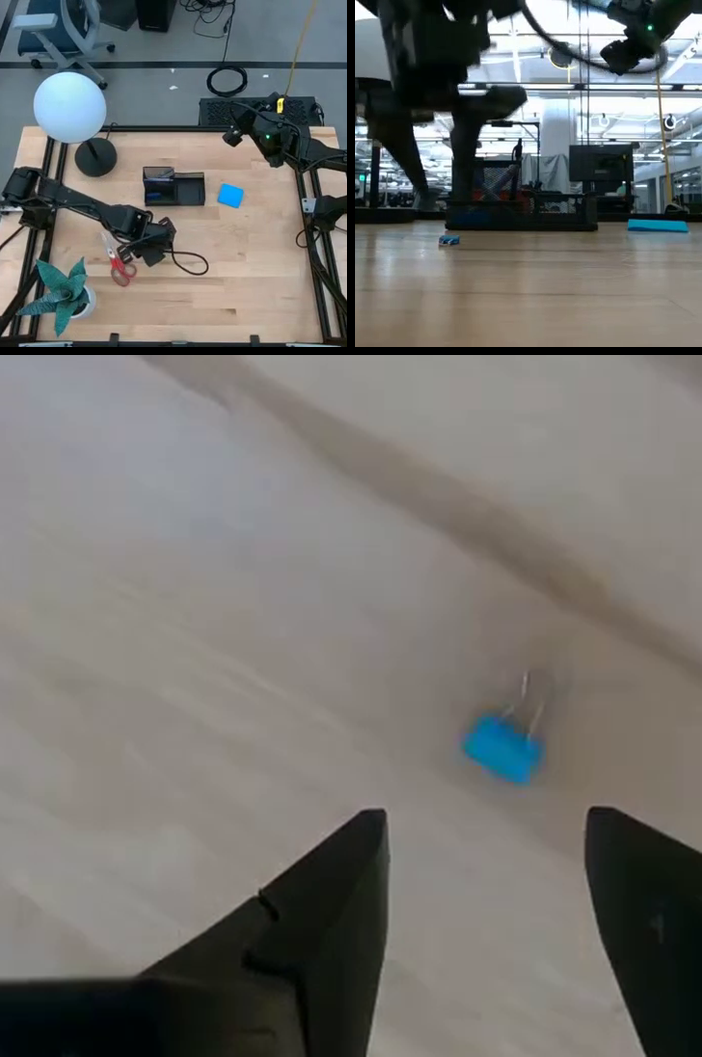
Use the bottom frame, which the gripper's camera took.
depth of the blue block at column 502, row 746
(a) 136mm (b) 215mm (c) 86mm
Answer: a
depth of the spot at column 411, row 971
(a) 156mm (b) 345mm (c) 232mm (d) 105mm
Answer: a
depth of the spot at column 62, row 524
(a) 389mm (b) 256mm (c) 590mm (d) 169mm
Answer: d
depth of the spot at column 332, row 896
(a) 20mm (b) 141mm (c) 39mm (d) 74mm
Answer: d
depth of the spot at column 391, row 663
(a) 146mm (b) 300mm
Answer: a
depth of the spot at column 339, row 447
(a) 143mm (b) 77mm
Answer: a
